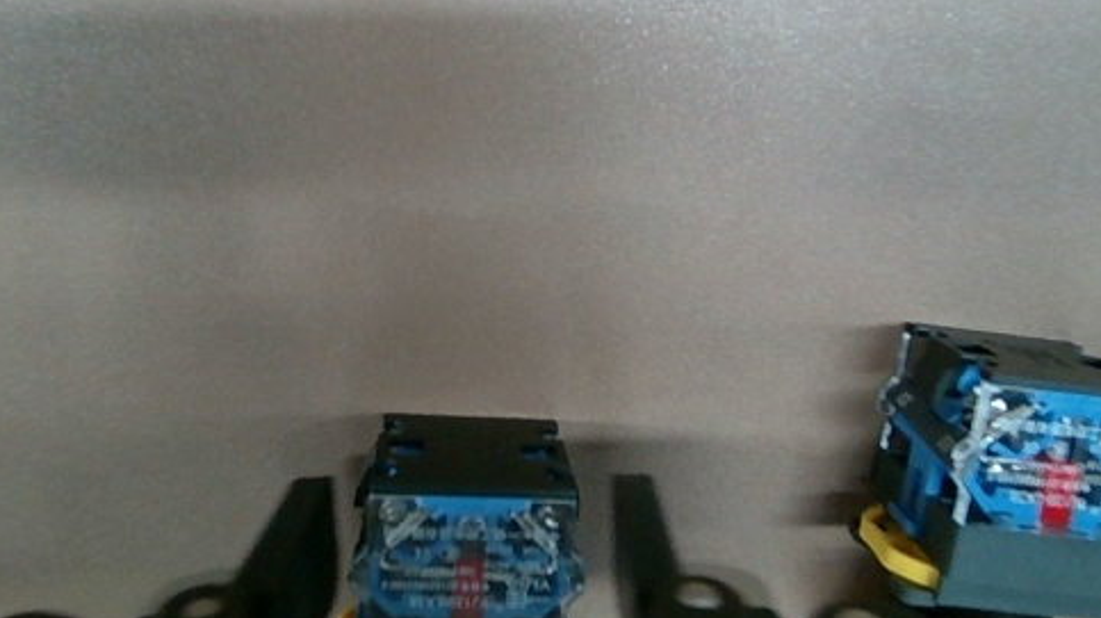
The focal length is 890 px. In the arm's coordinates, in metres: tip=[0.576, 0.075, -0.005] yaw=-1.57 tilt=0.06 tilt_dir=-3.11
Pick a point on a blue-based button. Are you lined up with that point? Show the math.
Blue-based button: pixel (470, 568)
Going straight down, the gripper lands at: (471, 518)
Offset right in the picture ≈ 0.001 m
Offset up in the picture ≈ 0.008 m, after correcting for the viewing angle (in raw pixels, the point is below the landing spot)
Picture right, in the arm's axes = (cos(yaw), sin(yaw)) = (cos(-1.57), sin(-1.57)) = (0.001, -1.000)
Picture up, in the arm's axes = (-sin(yaw), cos(yaw)) = (1.000, 0.001)
Move = offset right * picture right + offset up * picture up = 0.001 * (0.001, -1.000) + 0.008 * (1.000, 0.001) = (0.008, -0.001) m
Goal = tip + move = (0.576, 0.075) + (0.008, -0.001) = (0.584, 0.074) m
Distance to move = sqrt(0.008^2 + (-0.001)^2) = 0.008 m
Lined up (within 0.02 m)? 0.008 < 0.02, so yes
